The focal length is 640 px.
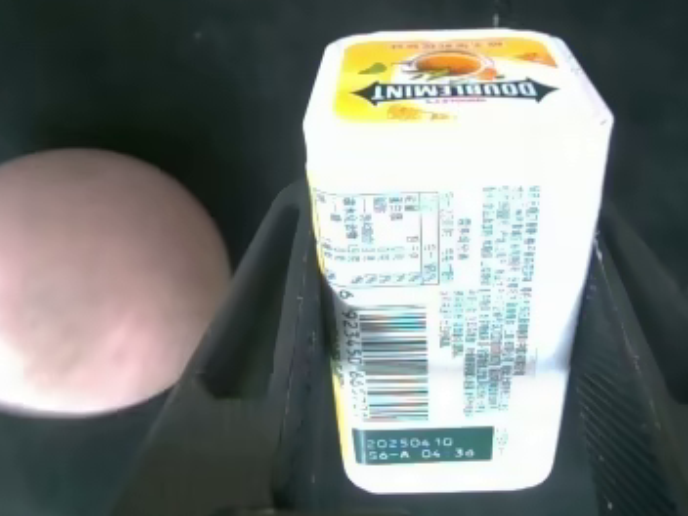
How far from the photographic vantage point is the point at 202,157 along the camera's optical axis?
166 millimetres

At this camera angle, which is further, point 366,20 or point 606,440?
point 366,20

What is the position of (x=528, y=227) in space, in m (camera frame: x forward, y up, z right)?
(0.089, 0.004, 0.027)

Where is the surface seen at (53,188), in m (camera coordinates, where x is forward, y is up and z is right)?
(0.144, 0.015, -0.063)

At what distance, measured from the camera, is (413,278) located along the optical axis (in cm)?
9.5

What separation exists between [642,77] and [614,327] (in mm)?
83

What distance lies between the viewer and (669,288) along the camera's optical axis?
9.1 centimetres

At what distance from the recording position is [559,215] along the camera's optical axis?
8.8cm

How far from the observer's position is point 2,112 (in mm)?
165

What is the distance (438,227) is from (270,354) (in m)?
0.029

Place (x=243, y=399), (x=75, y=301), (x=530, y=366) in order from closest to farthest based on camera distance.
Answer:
(x=243, y=399)
(x=530, y=366)
(x=75, y=301)

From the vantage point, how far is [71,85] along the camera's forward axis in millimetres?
159

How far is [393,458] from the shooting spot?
11.8cm

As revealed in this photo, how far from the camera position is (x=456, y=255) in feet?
0.304

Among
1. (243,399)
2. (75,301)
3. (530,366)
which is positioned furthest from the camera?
(75,301)

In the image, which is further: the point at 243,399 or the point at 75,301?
the point at 75,301

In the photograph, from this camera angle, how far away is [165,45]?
15.2 centimetres

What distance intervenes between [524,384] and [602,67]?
0.265ft

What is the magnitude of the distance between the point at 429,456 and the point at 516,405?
20 millimetres

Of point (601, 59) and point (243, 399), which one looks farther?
point (601, 59)

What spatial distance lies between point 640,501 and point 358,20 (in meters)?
0.113

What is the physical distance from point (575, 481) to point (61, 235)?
17.3 cm

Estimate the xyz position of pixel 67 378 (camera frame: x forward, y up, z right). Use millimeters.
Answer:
(146, -26, -60)
